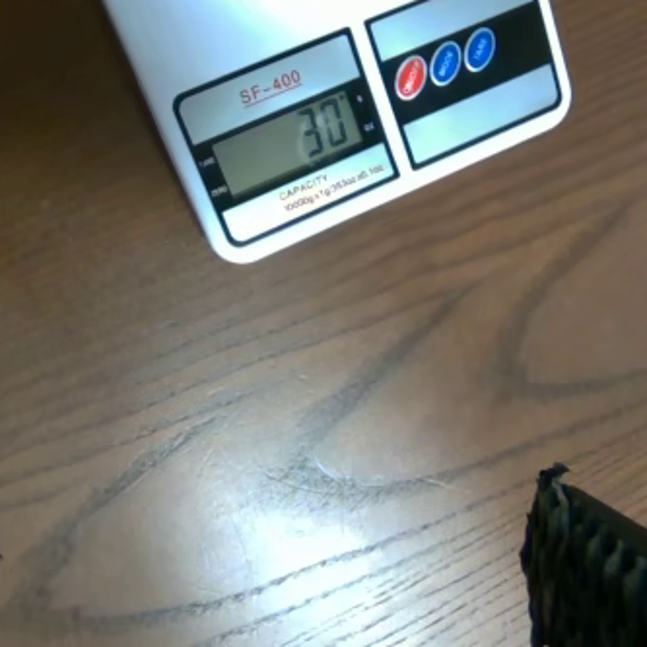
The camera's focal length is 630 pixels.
[request] From this vantage point, how far off is the display at [307, 135]? A rough figure will do.
[reply] 222 millimeters
[request] Find the true width of the display at [307, 135]. A rough figure will do.
[reply] 19 millimeters
[request] The length of the display at [307, 135] is what? A rough figure will do.
[reply] 51 millimeters
